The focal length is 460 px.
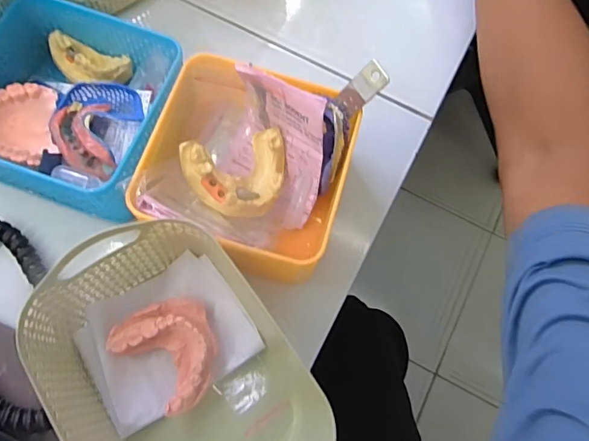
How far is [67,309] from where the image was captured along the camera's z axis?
27.8 centimetres

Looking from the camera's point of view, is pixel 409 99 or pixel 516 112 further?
pixel 409 99

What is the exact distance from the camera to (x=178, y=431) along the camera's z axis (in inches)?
11.57

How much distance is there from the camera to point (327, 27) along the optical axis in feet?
1.381

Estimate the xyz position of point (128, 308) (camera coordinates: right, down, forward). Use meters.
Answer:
(-0.112, 0.059, 0.307)

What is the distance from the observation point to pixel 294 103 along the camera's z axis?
0.303 metres

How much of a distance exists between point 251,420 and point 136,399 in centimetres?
7.5

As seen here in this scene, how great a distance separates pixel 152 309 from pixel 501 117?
0.990 feet

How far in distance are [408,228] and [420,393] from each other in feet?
1.370

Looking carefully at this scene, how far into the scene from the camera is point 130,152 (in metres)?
0.299

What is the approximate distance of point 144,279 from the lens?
0.322 metres

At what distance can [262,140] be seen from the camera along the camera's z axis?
0.331 meters

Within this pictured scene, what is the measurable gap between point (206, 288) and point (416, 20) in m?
0.304

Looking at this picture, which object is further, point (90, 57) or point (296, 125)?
point (90, 57)

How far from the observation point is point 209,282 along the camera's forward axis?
31.2 cm

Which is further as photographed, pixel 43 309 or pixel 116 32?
pixel 116 32

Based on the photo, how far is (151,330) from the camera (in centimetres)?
29.0

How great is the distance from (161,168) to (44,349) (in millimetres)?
135

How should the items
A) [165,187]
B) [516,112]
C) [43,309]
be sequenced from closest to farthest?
1. [43,309]
2. [165,187]
3. [516,112]

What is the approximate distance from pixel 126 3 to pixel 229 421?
0.353 meters

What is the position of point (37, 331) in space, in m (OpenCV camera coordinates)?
(-0.143, 0.061, 0.253)

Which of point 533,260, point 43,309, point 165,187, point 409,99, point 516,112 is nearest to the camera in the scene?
point 43,309

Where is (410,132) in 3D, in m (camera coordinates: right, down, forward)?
(0.099, -0.075, 0.397)
